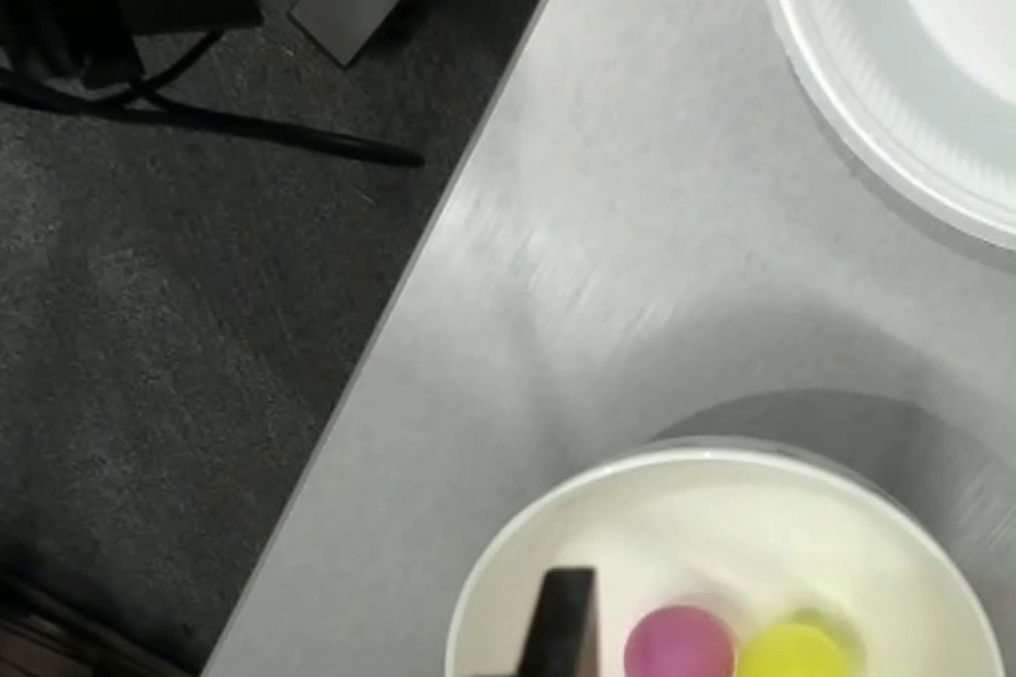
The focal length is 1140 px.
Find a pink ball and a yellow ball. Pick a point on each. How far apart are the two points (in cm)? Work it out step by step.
Pink ball: pixel (677, 645), depth ~ 40.0 cm
Yellow ball: pixel (793, 671), depth ~ 39.3 cm
Difference in the image plane ~ 4.1 cm
Depth difference = 40.0 - 39.3 = 0.7 cm
Straight-line distance = sqrt(difference in the image plane**2 + depth difference**2) = sqrt(4.1**2 + 0.7**2) = 4.2 cm
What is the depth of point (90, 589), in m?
1.44
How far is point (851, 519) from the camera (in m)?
0.38
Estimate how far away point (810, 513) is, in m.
0.39
